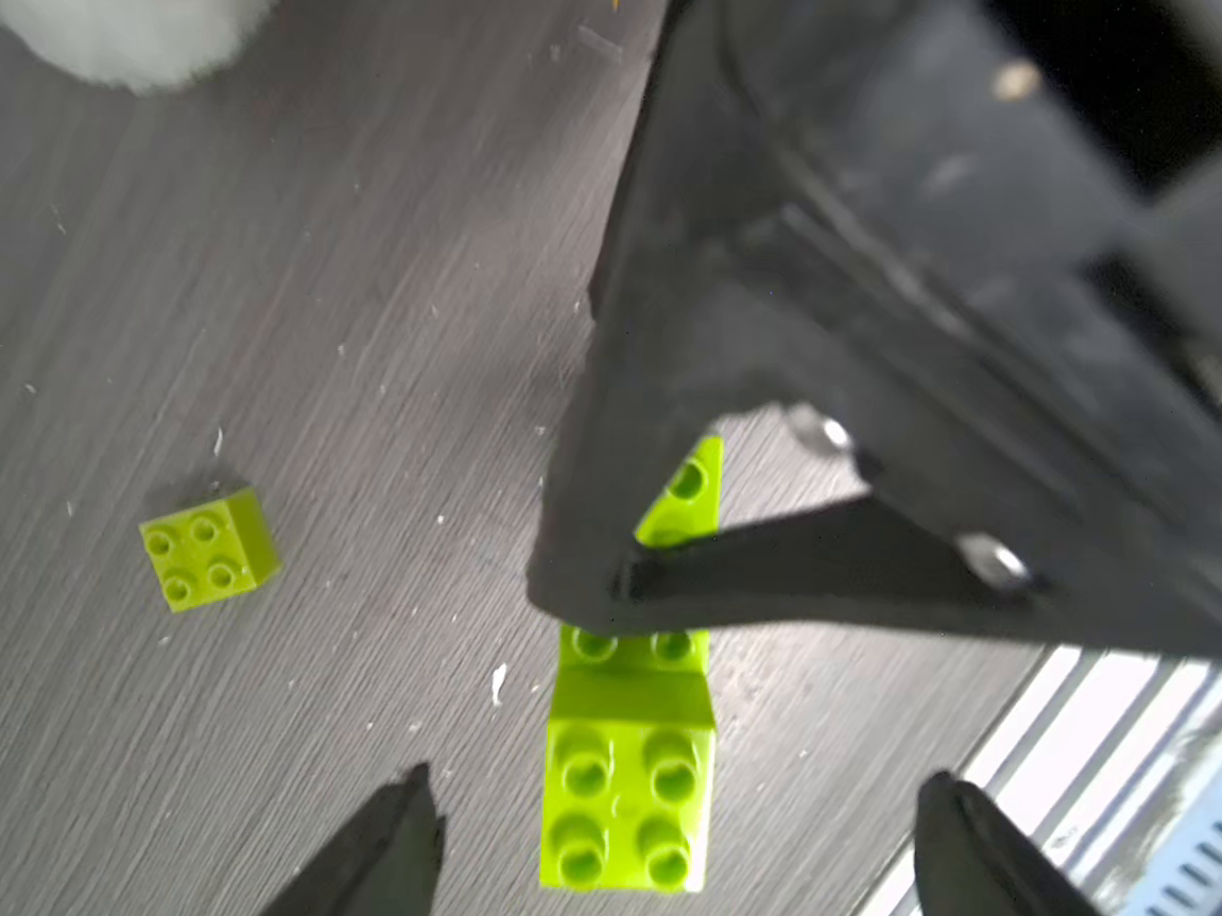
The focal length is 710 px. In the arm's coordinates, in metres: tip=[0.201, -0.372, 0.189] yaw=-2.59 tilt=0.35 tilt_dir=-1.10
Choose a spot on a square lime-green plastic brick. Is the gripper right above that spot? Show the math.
Square lime-green plastic brick: pixel (633, 720)
Going straight down, the gripper lands at: (657, 702)
Gap right in the picture: about -0.004 m
Gap up in the picture: about -0.002 m
Picture right, in the arm's axes = (cos(yaw), sin(yaw)) = (cos(-2.59), sin(-2.59)) = (-0.852, -0.524)
Picture up, in the arm's axes = (-sin(yaw), cos(yaw)) = (0.524, -0.852)
Move = gap right * picture right + gap up * picture up = -0.004 * (-0.852, -0.524) + (-0.002) * (0.524, -0.852) = (0.002, 0.004) m
Target = tip + move = (0.201, -0.372) + (0.002, 0.004) = (0.203, -0.368) m
Distance to move = sqrt(0.002^2 + 0.004^2) = 0.004 m
Lined up (within 0.02 m)? 0.004 < 0.02, so yes
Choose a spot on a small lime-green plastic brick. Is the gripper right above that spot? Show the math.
Small lime-green plastic brick: pixel (214, 560)
Going straight down, the gripper lands at: (657, 702)
Gap right in the picture: about -0.152 m
Gap up in the picture: about -0.012 m (as if seen from straight overhead; perspective puts the point's pixel above the landing spot)
Picture right, in the arm's axes = (cos(yaw), sin(yaw)) = (cos(-2.59), sin(-2.59)) = (-0.852, -0.524)
Picture up, in the arm's axes = (-sin(yaw), cos(yaw)) = (0.524, -0.852)
Move = gap right * picture right + gap up * picture up = -0.152 * (-0.852, -0.524) + (-0.012) * (0.524, -0.852) = (0.123, 0.090) m
Target = tip + move = (0.201, -0.372) + (0.123, 0.090) = (0.324, -0.282) m
Distance to move = sqrt(0.123^2 + 0.090^2) = 0.152 m
Lined up (within 0.02 m)? 0.152 >= 0.02, so no
